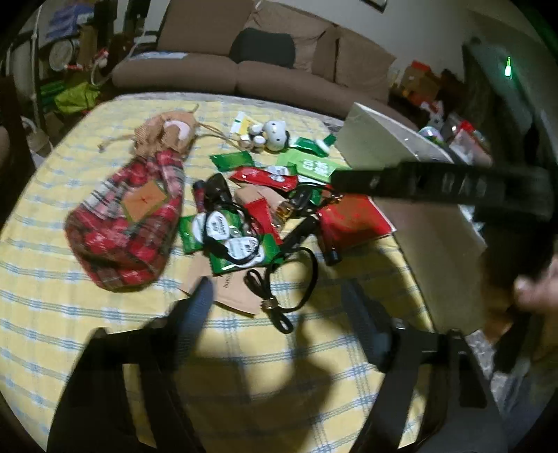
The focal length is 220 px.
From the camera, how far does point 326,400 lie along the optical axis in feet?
0.390

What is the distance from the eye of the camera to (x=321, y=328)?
0.528ft

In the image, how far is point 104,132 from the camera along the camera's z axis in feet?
0.770

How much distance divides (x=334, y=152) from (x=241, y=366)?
14.77 inches

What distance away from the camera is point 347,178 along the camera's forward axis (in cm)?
13.7

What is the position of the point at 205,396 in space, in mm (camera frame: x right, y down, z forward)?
(-47, 112, 102)

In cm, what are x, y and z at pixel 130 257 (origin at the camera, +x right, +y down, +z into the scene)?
(-9.1, 2.0, 11.0)

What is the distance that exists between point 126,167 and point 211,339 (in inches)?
6.86

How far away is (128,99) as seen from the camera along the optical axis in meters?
0.332

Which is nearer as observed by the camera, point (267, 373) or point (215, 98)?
point (267, 373)

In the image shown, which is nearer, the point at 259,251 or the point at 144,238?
the point at 144,238

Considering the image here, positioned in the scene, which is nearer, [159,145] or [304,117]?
[159,145]

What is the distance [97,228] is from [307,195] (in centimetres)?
21.0

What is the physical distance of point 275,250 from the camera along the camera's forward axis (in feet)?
0.599

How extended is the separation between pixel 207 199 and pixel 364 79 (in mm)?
1689

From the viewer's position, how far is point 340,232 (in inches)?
9.05

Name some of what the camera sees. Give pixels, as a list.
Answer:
- yellow checked tablecloth (52, 296)

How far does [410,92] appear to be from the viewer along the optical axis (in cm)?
148.3
